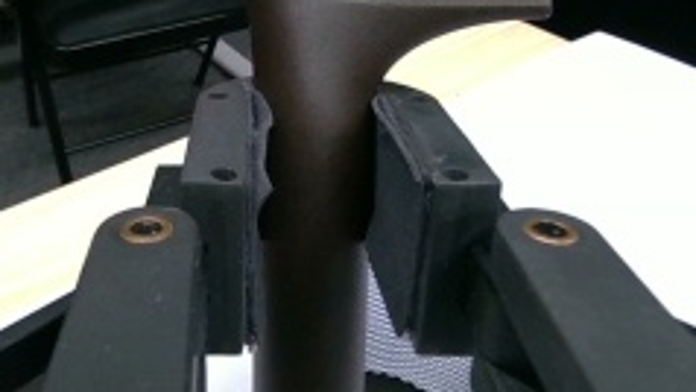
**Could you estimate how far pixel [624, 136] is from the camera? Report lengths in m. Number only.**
0.461

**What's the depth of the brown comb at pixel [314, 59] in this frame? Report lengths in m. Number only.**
0.095

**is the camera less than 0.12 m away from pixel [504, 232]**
yes

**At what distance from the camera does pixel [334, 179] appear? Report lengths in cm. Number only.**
10.0

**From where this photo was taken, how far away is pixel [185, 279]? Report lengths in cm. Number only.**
6.4

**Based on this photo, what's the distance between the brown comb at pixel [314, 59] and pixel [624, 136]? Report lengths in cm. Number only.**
41.5

